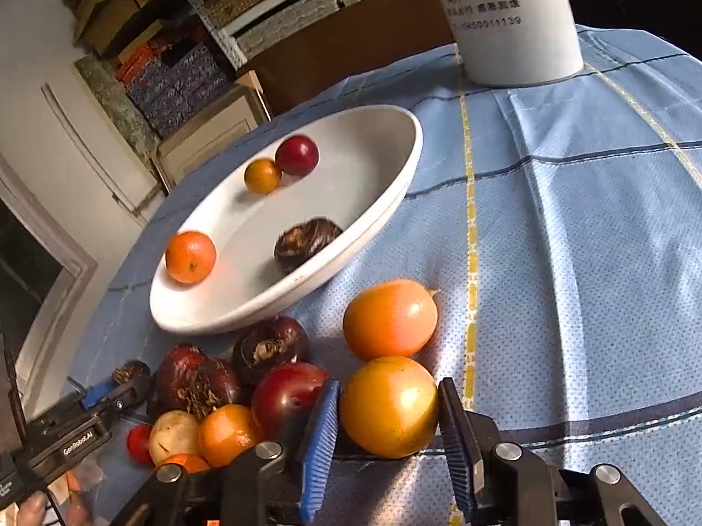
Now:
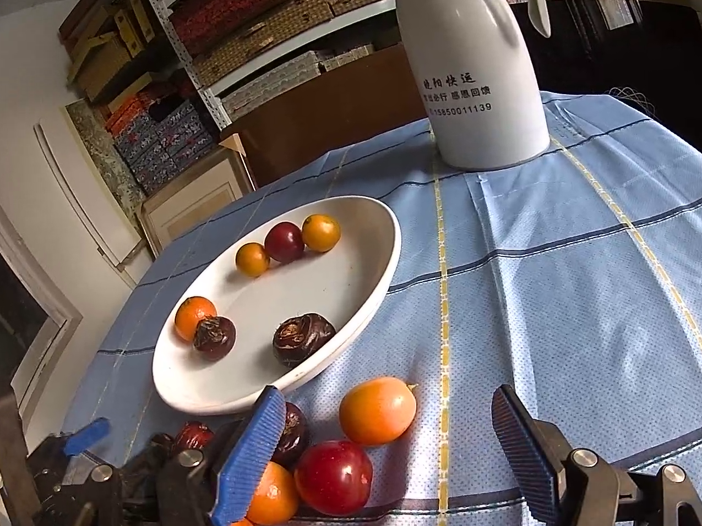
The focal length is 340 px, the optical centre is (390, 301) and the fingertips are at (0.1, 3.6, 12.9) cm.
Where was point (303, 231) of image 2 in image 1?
[316, 142]
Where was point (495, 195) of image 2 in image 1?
[527, 108]
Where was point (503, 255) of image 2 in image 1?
[538, 160]
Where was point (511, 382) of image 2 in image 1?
[550, 296]
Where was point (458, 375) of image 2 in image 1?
[487, 285]
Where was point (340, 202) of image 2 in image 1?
[357, 114]
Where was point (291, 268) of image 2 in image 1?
[303, 181]
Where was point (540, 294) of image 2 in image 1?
[581, 202]
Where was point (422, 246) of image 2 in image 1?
[446, 153]
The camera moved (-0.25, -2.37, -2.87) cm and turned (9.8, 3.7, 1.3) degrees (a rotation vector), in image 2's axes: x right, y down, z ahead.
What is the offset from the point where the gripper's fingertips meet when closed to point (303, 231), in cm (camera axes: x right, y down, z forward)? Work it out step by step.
Same point in image 1: (316, 142)
Lens distortion: too large to triangulate
Estimated depth ≈ 30.9 cm
Right of the camera ≈ -8.2 cm
Down from the camera ≈ -6.7 cm
From the fingertips = (right, down, depth) - fingertips = (-8.2, -6.7, 30.9) - (0.1, 3.6, 12.9) = (-8.3, -10.3, 18.0) cm
Would the fingertips close on that exact spot? no
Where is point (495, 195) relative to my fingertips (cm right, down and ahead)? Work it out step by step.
Same point in image 1: (527, 108)
Lens distortion: too large to triangulate
Estimated depth ≈ 30.0 cm
Right of the camera ≈ 10.0 cm
Down from the camera ≈ -10.1 cm
From the fingertips = (right, down, depth) - fingertips = (10.0, -10.1, 30.0) - (0.1, 3.6, 12.9) = (9.9, -13.7, 17.1) cm
Would the fingertips close on that exact spot? no
